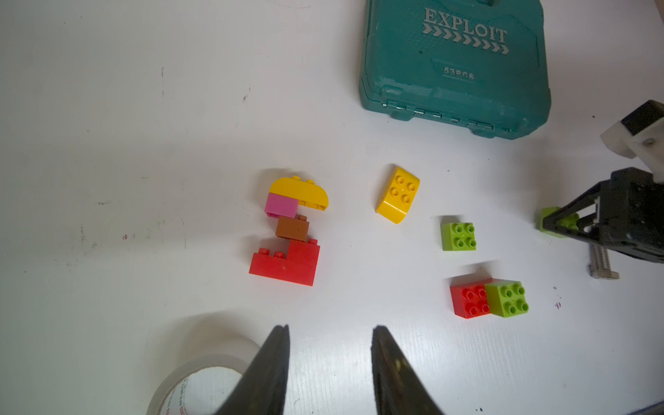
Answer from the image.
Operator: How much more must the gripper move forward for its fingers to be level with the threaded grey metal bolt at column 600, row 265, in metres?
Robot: Around 0.183 metres
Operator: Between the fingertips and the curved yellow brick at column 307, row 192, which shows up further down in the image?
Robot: The fingertips
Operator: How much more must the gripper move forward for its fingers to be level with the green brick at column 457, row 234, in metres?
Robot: Around 0.172 metres
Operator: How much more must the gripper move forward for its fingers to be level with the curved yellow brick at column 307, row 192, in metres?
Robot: Around 0.163 metres
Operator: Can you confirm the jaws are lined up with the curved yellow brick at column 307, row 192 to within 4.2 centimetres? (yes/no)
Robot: Yes
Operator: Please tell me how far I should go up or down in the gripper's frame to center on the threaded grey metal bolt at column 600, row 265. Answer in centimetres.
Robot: 11.9 centimetres down
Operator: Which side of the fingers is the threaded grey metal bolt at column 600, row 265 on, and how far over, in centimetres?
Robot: 36.4 centimetres to the right
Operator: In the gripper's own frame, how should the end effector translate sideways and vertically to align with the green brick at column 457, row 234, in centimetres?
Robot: 15.2 centimetres to the right and 6.5 centimetres down
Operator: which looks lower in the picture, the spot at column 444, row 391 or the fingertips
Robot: The spot at column 444, row 391
